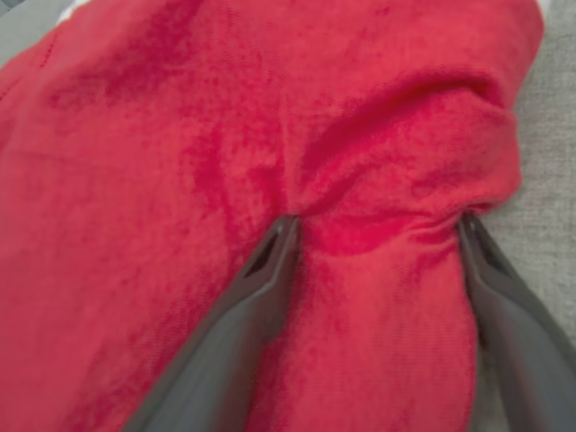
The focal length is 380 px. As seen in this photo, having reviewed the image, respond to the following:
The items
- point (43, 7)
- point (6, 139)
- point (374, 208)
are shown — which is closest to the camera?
point (374, 208)

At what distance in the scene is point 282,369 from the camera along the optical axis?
0.085m

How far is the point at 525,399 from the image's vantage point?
0.058m

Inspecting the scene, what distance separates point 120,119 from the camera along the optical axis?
0.099 meters

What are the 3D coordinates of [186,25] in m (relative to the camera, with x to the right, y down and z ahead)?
(-0.024, -0.046, 0.095)

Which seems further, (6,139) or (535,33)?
(6,139)

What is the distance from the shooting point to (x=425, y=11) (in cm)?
7.7

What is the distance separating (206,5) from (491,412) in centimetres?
11.0

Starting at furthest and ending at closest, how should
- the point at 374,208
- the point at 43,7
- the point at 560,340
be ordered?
the point at 43,7 > the point at 374,208 > the point at 560,340

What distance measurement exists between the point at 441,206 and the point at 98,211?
7.9 cm

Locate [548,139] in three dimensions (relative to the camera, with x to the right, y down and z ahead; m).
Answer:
(0.067, -0.020, 0.088)

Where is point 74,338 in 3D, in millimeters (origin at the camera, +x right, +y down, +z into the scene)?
(-45, 26, 91)

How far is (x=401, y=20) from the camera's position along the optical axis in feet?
0.259

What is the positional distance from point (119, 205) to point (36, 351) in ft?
0.114

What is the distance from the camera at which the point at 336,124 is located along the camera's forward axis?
0.282 feet

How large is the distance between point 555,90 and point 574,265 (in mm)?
51

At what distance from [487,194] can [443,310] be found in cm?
2.9

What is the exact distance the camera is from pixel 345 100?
8.3 centimetres

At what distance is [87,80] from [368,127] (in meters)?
0.067

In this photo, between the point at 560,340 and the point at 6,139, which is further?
the point at 6,139

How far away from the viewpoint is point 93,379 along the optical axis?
88 mm

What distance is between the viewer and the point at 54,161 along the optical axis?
97 mm
